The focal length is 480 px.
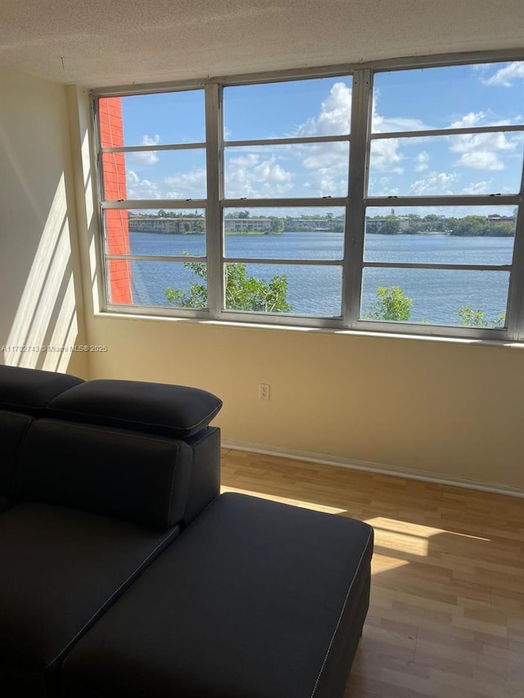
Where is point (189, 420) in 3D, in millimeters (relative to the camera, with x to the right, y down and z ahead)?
(-245, 241, 1643)

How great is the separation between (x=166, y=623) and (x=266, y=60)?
268 centimetres

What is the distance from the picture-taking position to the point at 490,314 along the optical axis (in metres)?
2.69

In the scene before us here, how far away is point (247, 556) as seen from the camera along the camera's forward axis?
145 cm

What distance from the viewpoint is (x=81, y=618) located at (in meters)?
1.21

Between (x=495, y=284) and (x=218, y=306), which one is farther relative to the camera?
(x=218, y=306)

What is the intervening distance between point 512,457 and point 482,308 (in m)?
0.84

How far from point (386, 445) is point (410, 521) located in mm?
566

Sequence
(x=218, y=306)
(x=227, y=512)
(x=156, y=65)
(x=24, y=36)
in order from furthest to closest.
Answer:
1. (x=218, y=306)
2. (x=156, y=65)
3. (x=24, y=36)
4. (x=227, y=512)

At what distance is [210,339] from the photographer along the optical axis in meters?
3.20

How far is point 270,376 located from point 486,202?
158 cm

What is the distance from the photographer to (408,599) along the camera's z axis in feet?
6.30

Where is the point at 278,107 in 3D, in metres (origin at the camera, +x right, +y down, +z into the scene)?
(0.10, -1.45, 2.91)

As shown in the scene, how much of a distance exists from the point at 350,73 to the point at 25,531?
8.90ft

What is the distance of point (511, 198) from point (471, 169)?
0.85ft

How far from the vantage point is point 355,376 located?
2908mm

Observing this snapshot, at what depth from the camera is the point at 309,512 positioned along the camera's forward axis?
5.61 feet

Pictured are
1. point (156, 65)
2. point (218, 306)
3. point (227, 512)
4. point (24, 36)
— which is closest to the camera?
point (227, 512)

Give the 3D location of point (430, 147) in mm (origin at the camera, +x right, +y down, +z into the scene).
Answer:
(916, -1097, 2641)

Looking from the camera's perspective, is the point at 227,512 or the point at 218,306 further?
the point at 218,306

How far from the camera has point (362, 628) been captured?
164 cm

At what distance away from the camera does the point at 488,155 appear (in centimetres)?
255
